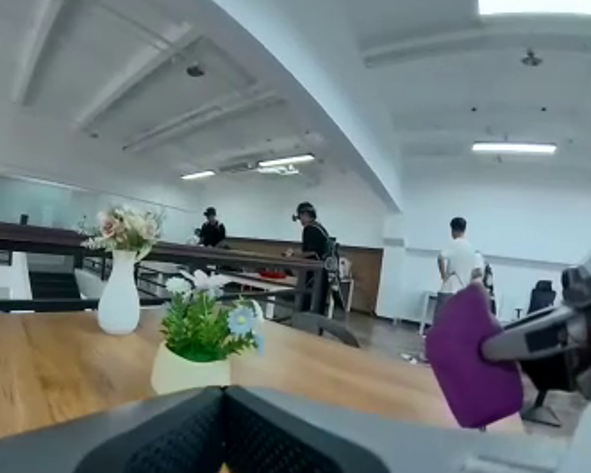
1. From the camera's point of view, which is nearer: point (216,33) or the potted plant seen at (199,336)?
the potted plant seen at (199,336)
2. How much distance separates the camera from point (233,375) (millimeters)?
454 millimeters
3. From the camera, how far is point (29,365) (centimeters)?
26.3 centimeters
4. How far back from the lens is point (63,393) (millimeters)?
242 millimeters
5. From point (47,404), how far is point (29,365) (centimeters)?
12.2 centimeters
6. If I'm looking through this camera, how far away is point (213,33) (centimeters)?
119.8 centimeters
